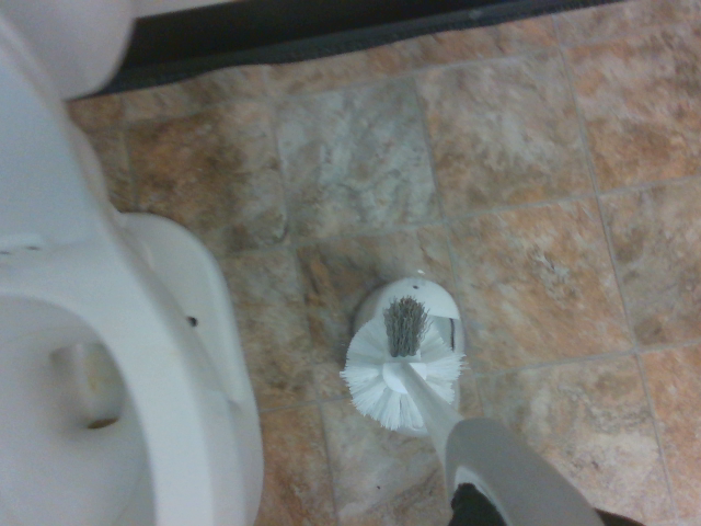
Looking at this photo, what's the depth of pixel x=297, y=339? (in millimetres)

That's 849 millimetres.

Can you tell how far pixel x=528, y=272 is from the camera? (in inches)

The camera is 33.4 inches from pixel x=528, y=272.

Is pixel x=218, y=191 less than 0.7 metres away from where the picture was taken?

no

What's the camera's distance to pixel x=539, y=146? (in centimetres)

Around 87.8 centimetres.

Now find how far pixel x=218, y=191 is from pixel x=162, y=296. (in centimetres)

About 41.0 centimetres, straight-line.

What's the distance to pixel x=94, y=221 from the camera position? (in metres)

0.426 metres.

